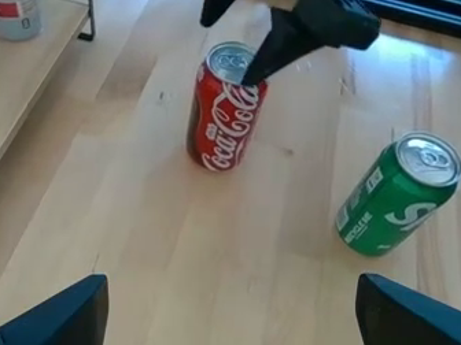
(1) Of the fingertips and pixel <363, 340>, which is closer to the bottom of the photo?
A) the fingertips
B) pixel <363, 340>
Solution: B
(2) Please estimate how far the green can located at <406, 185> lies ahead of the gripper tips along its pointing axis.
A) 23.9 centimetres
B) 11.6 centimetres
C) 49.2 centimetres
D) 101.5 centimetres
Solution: A
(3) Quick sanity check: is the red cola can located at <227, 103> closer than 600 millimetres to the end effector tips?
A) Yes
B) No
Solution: A
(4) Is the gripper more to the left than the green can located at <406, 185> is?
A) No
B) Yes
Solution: B
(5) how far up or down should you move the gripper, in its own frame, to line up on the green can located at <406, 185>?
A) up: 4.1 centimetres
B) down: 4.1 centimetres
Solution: B
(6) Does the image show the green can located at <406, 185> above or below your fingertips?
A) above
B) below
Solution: A
